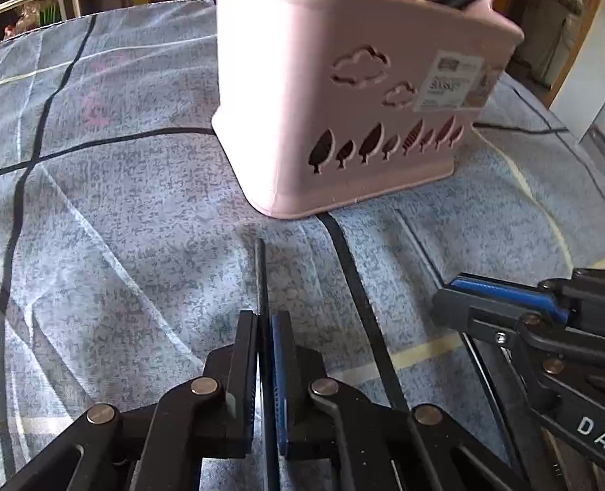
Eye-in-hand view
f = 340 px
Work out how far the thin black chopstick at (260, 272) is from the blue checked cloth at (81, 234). roughly 8.7 centimeters
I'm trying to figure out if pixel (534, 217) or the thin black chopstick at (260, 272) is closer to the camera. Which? the thin black chopstick at (260, 272)
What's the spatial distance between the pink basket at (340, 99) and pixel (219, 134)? roughly 9.3 centimeters
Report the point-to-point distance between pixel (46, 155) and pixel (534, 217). roughly 32.5 centimeters
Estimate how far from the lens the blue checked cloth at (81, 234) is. roughly 13.2 centimeters
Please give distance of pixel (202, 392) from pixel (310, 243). roughly 9.1 centimeters
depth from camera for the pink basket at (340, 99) roughly 11.9 centimeters
